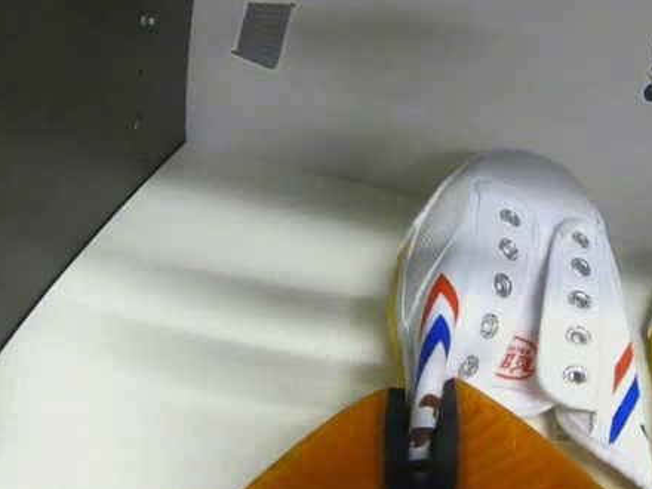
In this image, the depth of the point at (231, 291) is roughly 24.0 cm.
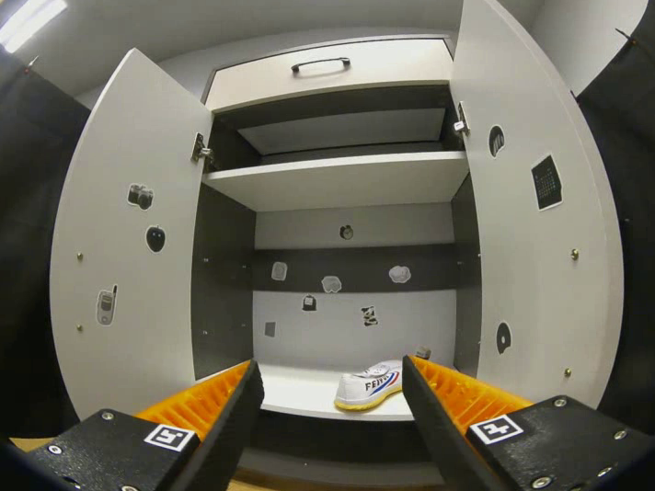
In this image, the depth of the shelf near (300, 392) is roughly 55.7 cm.
